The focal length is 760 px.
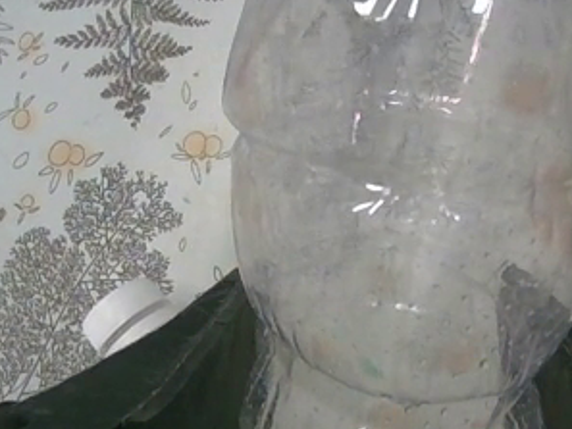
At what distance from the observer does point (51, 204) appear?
33.1 centimetres

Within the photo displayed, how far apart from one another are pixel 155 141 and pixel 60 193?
0.046m

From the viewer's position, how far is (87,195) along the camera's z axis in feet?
1.071

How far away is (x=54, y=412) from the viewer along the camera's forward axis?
0.084m

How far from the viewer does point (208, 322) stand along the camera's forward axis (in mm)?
118

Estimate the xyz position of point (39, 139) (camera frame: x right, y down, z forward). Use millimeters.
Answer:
(-102, -32, 334)

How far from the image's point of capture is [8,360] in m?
0.331

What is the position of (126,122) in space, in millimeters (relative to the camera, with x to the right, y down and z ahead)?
(-65, -38, 324)

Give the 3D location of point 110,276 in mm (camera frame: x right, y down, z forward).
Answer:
(-70, 25, 321)

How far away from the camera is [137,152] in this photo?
1.054 ft

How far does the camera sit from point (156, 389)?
90mm

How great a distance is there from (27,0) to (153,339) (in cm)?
27.2

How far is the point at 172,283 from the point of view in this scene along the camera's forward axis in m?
0.313

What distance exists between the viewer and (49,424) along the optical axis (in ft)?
0.258
